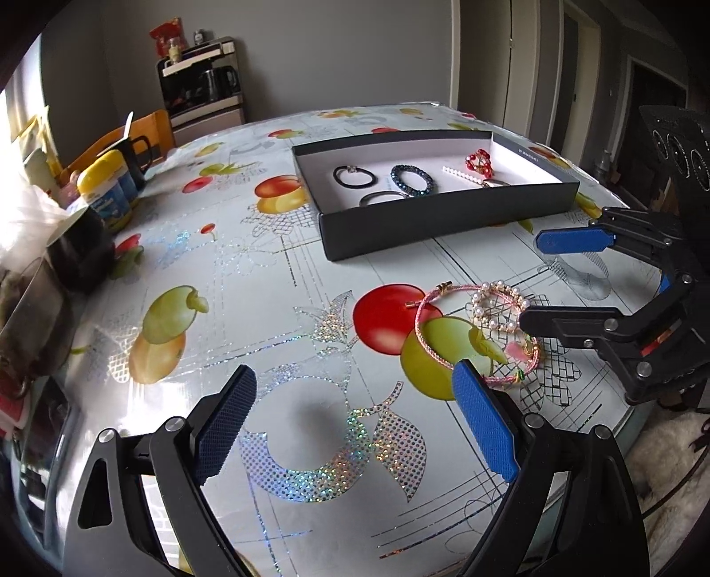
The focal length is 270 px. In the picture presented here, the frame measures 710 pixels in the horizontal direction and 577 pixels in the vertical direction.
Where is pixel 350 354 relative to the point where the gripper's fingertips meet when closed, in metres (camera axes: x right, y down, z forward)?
(-0.002, -0.002, 0.015)

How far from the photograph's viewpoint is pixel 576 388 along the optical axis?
0.375 feet

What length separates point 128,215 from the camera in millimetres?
287

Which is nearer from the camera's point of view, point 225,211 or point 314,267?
point 314,267

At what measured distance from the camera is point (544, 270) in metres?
0.180

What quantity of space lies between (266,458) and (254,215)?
0.717ft

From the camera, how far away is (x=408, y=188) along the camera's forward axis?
24.9 centimetres

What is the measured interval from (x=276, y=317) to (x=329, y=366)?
49 millimetres

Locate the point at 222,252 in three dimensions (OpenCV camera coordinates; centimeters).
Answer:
(-11.5, -3.6, 21.5)

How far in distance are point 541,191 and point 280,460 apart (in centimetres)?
29.1

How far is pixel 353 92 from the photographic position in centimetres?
122.0

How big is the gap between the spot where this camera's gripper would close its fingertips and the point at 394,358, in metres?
0.024

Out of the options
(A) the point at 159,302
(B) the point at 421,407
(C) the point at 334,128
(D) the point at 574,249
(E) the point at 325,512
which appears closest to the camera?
(E) the point at 325,512

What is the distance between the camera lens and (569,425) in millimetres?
101

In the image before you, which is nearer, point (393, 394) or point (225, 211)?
point (393, 394)

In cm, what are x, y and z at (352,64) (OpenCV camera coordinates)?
(-1.7, -124.0, 109.2)

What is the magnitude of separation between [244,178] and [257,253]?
0.586 feet

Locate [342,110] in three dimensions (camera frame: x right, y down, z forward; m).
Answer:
(-0.033, -0.470, 0.589)

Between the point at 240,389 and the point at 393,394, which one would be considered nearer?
the point at 240,389

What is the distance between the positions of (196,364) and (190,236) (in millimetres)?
156

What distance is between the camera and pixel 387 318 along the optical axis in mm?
160

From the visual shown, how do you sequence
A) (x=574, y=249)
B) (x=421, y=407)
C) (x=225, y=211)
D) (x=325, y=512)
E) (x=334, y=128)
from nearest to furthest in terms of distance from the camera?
(x=325, y=512), (x=421, y=407), (x=574, y=249), (x=225, y=211), (x=334, y=128)

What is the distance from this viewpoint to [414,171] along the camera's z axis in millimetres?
283

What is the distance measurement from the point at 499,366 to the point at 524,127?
2.555 metres

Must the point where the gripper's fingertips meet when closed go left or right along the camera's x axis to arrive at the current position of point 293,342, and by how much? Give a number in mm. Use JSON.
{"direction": "left", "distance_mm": 35}

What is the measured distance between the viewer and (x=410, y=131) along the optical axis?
296 millimetres

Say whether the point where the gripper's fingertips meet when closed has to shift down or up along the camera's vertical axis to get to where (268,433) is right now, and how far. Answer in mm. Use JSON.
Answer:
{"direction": "down", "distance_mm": 33}
